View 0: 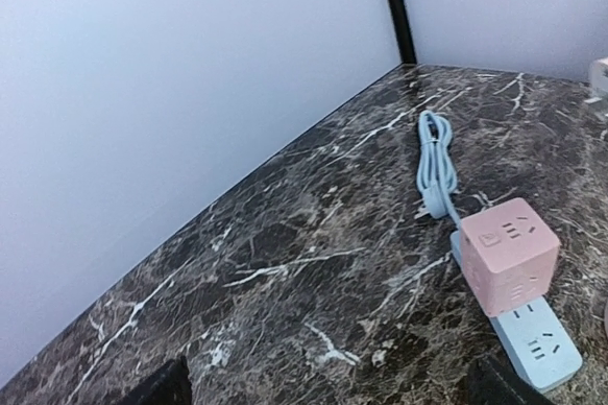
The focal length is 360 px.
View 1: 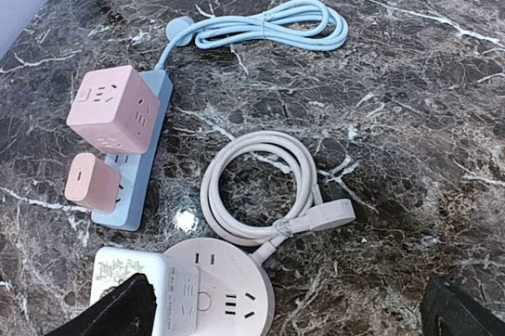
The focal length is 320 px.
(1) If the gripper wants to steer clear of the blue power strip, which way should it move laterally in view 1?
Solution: right
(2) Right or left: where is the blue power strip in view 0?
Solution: right
